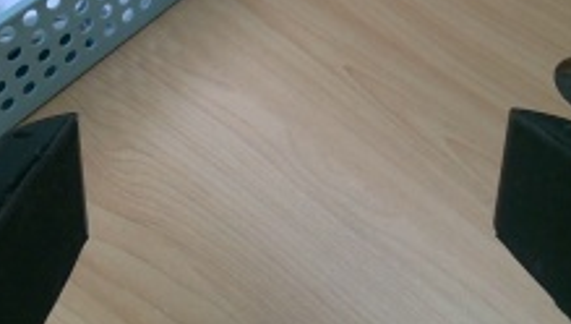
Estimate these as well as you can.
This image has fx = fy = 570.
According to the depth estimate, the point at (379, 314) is eleven inches from the camera.
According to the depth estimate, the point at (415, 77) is fourteen inches from the camera.
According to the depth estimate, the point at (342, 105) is fourteen inches from the camera.
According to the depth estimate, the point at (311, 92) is fourteen inches from the camera.
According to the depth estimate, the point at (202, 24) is fifteen inches from the camera.
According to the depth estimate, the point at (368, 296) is twelve inches from the camera.
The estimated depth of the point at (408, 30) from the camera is fifteen inches.
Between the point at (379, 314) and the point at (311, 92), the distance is five inches.
